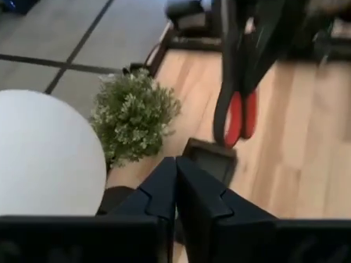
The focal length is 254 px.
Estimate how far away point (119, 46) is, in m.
2.237
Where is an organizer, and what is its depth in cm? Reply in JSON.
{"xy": [210, 158], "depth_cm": 55.8}
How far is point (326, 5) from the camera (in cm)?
19.5
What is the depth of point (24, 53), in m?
2.583
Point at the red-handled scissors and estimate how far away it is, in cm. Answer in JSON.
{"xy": [237, 99], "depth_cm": 19.8}
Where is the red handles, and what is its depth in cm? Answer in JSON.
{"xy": [239, 117], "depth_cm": 20.3}
